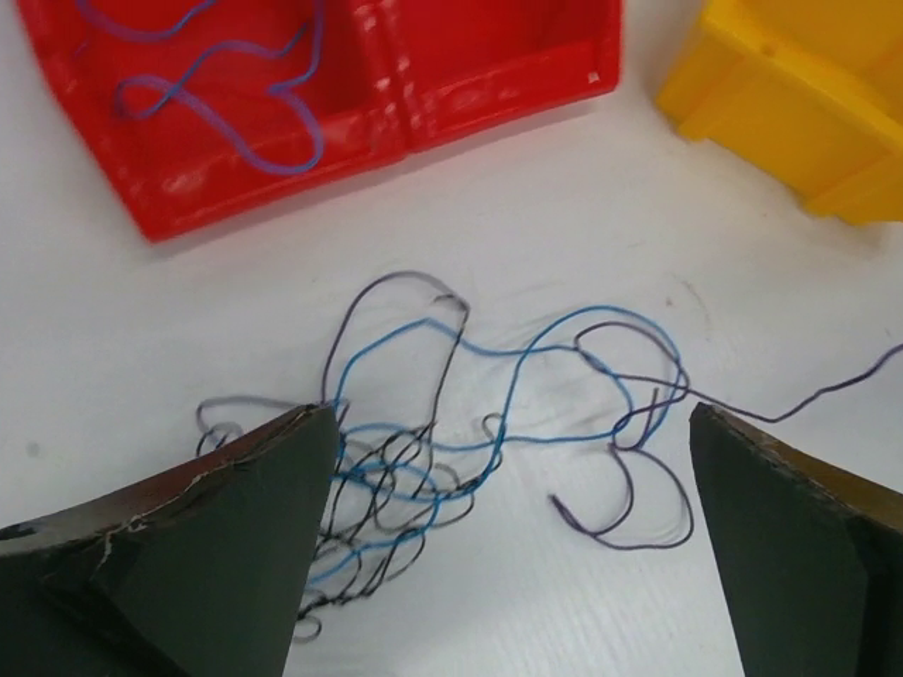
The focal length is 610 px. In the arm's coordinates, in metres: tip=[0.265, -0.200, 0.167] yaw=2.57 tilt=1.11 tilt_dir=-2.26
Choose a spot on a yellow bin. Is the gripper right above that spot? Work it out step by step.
Yellow bin: pixel (823, 83)
Going straight down, the gripper lands at: (439, 451)
Error right in the picture: about 0.165 m
Error up in the picture: about 0.169 m
Picture right, in the arm's axes = (cos(yaw), sin(yaw)) = (cos(2.57), sin(2.57)) = (-0.841, 0.541)
Picture up, in the arm's axes = (-sin(yaw), cos(yaw)) = (-0.541, -0.841)
Move = error right * picture right + error up * picture up = 0.165 * (-0.841, 0.541) + 0.169 * (-0.541, -0.841) = (-0.230, -0.053) m
Goal = tip + move = (0.265, -0.200) + (-0.230, -0.053) = (0.035, -0.253) m
Length of the move = sqrt((-0.230)^2 + (-0.053)^2) = 0.236 m
Lined up (within 0.02 m)? 0.236 >= 0.02, so no
